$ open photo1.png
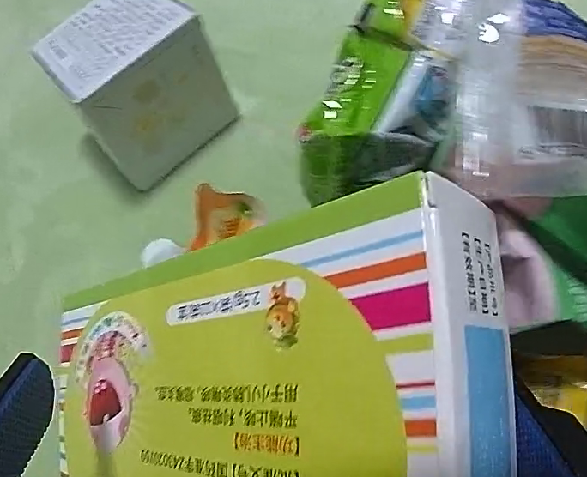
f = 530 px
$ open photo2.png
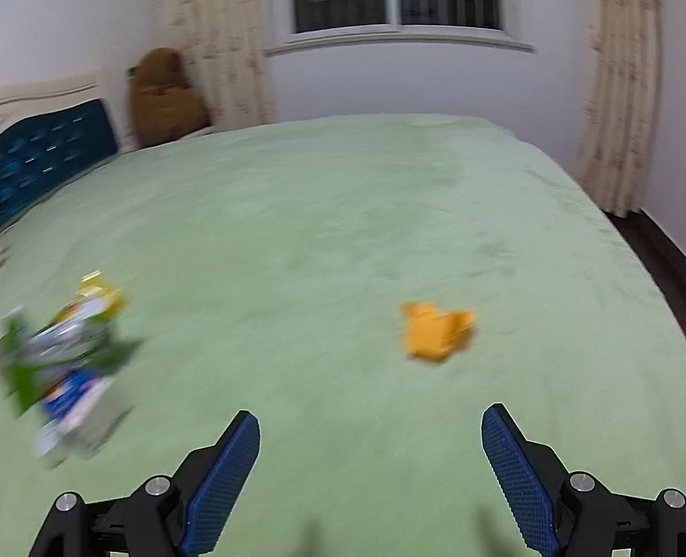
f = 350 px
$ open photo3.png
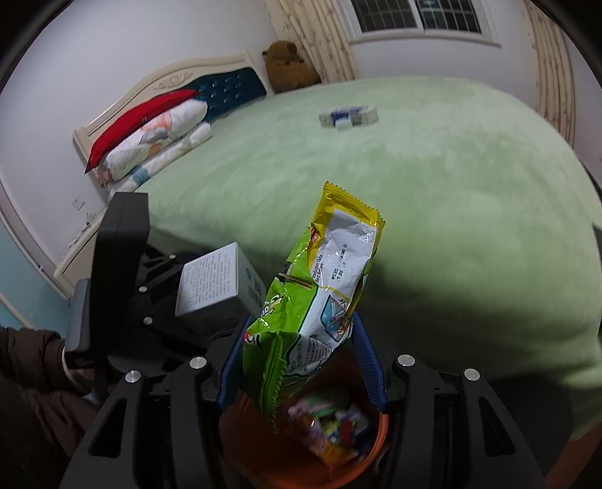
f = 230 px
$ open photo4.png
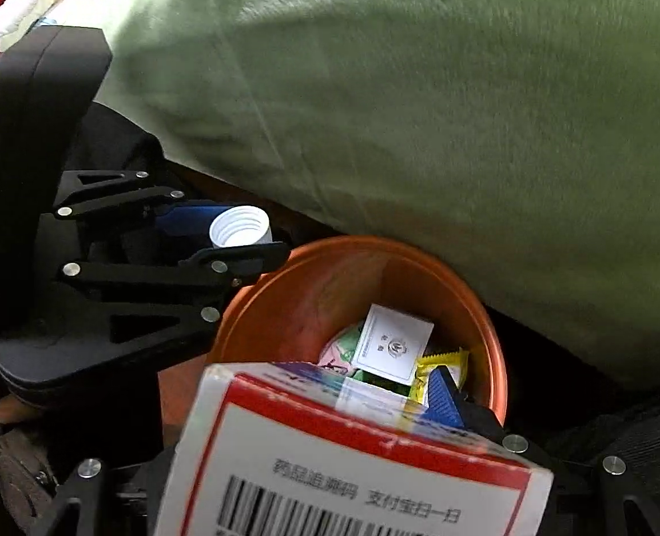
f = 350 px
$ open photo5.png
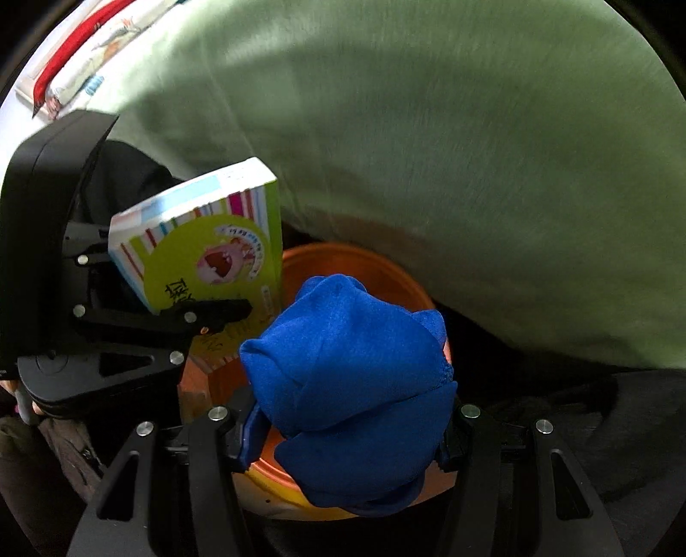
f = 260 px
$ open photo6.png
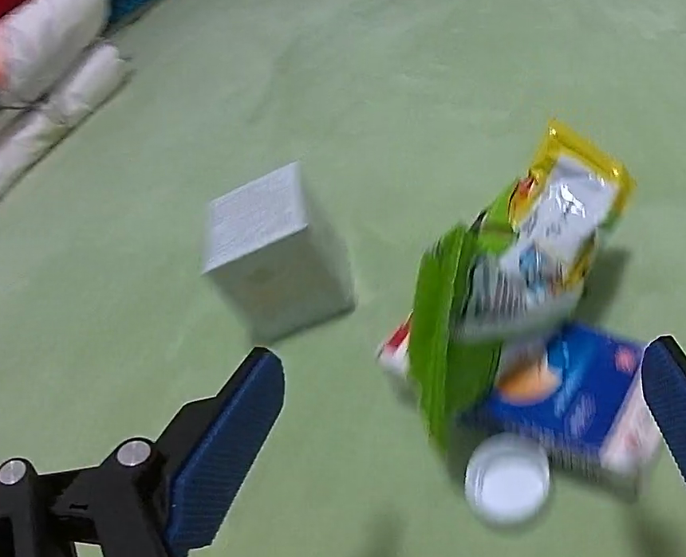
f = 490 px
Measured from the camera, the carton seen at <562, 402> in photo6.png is 16.0 centimeters away.
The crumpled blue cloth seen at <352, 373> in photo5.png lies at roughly 6.8 centimeters from the camera.
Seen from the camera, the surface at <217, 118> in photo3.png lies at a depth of 152.4 centimeters.
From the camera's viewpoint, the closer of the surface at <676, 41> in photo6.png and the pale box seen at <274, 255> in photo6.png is the pale box seen at <274, 255> in photo6.png.
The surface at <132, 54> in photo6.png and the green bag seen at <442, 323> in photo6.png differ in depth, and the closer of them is the green bag seen at <442, 323> in photo6.png.
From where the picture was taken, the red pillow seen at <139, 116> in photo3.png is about 76.1 centimeters away.
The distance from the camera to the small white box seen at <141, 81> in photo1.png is 17.8 centimeters.
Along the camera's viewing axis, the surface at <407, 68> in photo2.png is 167.6 centimeters out.
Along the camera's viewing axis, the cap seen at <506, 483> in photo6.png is 16.4 centimeters out.
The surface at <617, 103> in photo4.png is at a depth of 5.9 centimeters.
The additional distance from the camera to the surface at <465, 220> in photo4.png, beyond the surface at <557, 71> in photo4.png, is 7.6 centimeters.
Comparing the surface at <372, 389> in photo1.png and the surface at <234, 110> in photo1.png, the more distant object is the surface at <234, 110> in photo1.png.
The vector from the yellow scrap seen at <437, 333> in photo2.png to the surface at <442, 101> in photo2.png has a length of 186.5 centimeters.
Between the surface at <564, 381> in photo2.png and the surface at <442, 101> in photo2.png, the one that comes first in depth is the surface at <564, 381> in photo2.png.
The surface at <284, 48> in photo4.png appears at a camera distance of 11.5 centimeters.
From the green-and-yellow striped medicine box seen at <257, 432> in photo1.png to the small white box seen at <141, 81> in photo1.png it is 13.4 centimeters.
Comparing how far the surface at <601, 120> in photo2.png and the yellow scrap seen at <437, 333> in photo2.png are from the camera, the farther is the surface at <601, 120> in photo2.png.
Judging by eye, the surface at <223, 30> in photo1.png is 28.8 centimeters from the camera.
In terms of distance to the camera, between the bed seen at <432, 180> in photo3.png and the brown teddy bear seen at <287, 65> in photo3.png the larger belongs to the brown teddy bear.
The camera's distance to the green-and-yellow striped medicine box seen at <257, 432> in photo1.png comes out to 9.2 centimeters.
